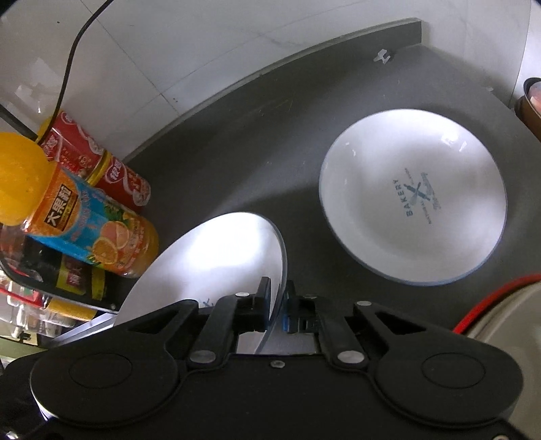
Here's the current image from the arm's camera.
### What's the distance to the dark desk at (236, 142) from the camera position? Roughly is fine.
approximately 13 inches

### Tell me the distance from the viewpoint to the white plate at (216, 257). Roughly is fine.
approximately 8 inches

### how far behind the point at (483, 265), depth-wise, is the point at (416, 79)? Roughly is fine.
approximately 4 inches

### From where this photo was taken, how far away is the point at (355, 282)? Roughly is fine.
approximately 8 inches

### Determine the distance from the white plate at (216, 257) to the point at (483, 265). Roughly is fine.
approximately 10 inches

